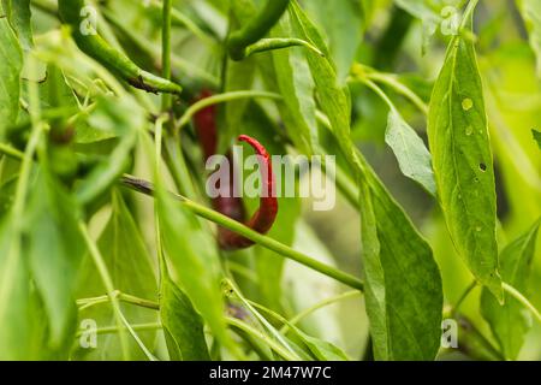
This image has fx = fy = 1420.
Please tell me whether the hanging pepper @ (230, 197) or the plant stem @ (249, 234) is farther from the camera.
The hanging pepper
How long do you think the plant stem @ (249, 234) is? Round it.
Around 4 inches
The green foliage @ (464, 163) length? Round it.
Around 4 inches
